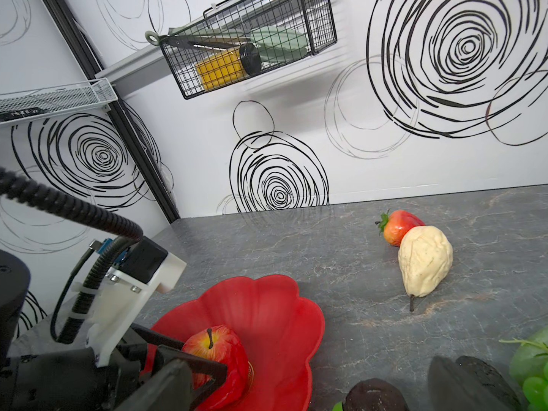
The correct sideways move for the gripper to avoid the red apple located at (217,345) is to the right.
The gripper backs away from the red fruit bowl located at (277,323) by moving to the right.
